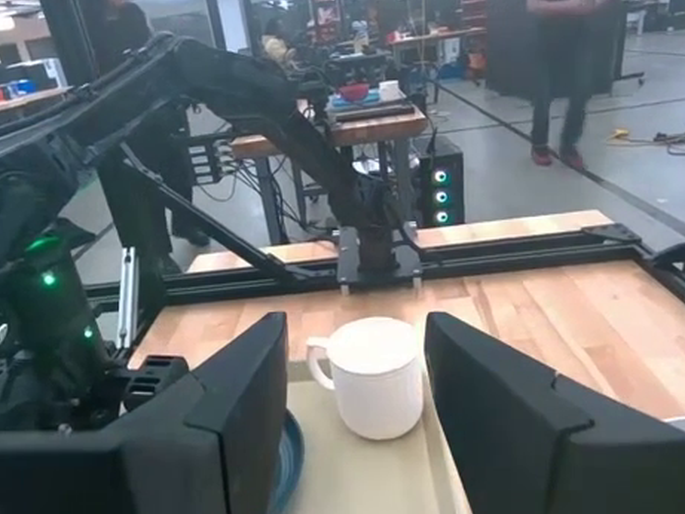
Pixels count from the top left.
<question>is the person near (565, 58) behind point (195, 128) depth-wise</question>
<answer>Yes</answer>
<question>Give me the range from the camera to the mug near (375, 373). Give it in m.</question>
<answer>Approximately 0.422 m</answer>
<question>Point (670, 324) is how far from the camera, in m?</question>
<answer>Approximately 0.576 m</answer>
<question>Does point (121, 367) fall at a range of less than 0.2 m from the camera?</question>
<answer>No</answer>
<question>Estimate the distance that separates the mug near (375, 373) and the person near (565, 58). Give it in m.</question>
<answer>Approximately 5.123 m</answer>
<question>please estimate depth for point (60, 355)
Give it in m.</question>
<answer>Approximately 0.343 m</answer>
